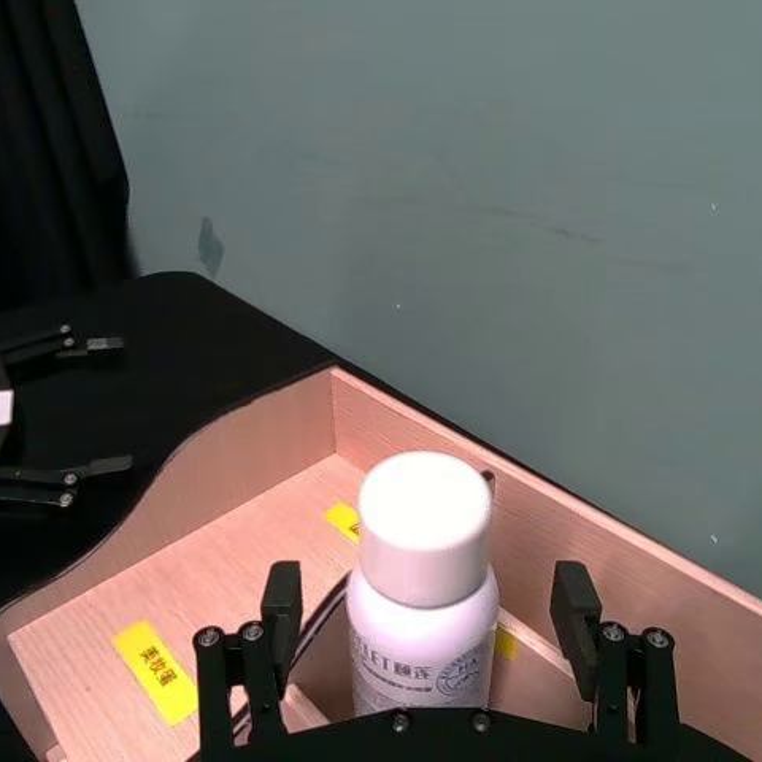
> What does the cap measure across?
3.1 cm
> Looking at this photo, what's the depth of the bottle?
15.7 cm
